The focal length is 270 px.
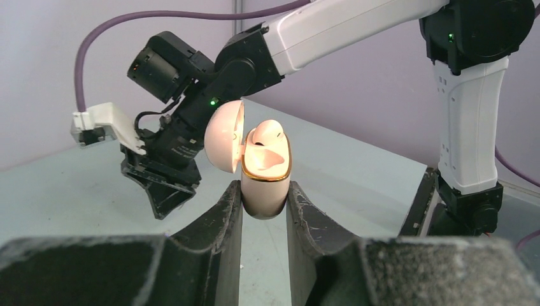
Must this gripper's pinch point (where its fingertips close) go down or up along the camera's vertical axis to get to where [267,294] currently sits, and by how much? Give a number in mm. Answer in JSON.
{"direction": "down", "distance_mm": 180}

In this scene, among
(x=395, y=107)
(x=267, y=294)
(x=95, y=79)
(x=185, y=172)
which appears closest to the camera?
(x=185, y=172)

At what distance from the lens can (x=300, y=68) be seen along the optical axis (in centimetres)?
30.1

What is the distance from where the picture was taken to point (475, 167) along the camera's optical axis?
36.4cm

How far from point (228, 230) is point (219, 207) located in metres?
0.023

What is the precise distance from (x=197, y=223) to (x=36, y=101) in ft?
2.229

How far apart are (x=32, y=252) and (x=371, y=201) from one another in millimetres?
597

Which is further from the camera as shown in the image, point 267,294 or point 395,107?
point 395,107

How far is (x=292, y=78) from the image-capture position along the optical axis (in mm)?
902

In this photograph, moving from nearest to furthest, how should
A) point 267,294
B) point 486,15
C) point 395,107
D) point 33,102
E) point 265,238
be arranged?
point 486,15, point 267,294, point 265,238, point 33,102, point 395,107

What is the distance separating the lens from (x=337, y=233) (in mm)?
81

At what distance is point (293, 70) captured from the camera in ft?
0.985

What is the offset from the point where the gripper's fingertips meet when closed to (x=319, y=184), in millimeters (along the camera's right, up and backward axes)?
(107, -50, -457)

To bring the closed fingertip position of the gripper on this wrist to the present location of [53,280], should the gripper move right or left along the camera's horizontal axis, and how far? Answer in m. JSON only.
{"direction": "left", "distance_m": 0.022}

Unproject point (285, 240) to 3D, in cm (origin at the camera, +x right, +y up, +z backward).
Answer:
(2.3, -14.7, -46.8)

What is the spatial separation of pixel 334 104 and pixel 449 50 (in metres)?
0.559

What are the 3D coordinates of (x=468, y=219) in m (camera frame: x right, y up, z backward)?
(0.294, -0.098, -0.405)

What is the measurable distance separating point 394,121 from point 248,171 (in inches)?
29.34

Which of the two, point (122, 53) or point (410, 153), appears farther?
point (410, 153)

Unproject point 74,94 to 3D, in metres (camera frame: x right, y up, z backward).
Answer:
(-0.451, 0.134, -0.618)

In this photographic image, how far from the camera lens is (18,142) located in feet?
1.863

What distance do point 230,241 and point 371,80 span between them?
2.528 feet

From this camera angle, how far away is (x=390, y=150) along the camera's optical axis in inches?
31.69

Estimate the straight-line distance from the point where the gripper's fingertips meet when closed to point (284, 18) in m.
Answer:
0.212

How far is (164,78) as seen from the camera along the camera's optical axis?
0.302 meters

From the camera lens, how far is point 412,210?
22.33 inches

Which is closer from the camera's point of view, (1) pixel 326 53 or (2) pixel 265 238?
(1) pixel 326 53
